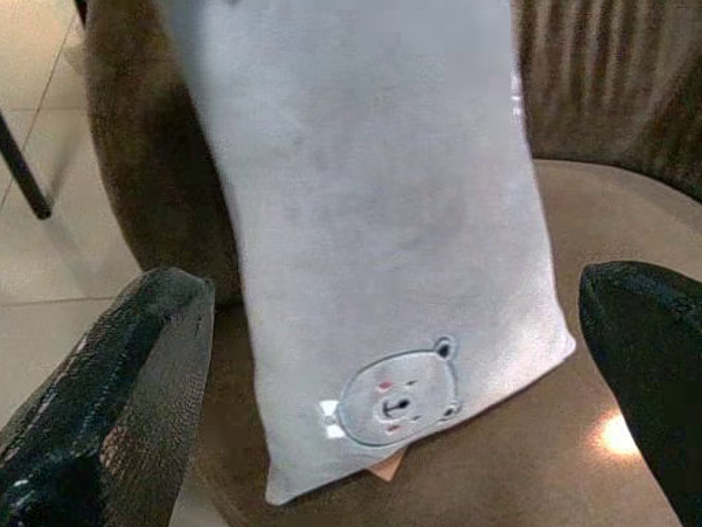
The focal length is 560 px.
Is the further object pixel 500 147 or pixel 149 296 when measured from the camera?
pixel 500 147

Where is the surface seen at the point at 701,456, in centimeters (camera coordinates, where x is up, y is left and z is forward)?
(-2.5, -4.6, 7.4)

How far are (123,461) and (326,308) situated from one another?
290 millimetres

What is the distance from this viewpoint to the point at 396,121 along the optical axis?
0.321 meters

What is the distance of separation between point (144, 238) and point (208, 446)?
17.1 cm

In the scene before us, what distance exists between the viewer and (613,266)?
3.93 inches

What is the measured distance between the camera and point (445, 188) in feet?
1.132

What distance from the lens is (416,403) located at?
0.382 metres

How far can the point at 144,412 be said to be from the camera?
7.1cm

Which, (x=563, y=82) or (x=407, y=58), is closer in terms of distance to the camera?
(x=407, y=58)

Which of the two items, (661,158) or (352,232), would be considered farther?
(661,158)

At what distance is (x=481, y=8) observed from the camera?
315 millimetres

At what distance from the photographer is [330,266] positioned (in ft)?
1.137

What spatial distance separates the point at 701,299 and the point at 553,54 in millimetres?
599

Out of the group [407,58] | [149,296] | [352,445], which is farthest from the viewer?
[352,445]

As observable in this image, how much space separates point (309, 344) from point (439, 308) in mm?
89

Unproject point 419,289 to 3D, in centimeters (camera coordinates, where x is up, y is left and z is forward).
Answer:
(-1.7, -4.4, 36.4)

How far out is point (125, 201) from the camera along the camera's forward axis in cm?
42.0

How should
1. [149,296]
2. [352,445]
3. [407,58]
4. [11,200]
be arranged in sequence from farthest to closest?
1. [11,200]
2. [352,445]
3. [407,58]
4. [149,296]

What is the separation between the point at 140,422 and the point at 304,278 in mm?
279

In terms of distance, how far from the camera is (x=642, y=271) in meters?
0.092

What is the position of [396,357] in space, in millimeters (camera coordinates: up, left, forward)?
(-62, -29, 369)

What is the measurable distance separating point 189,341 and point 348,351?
279 mm
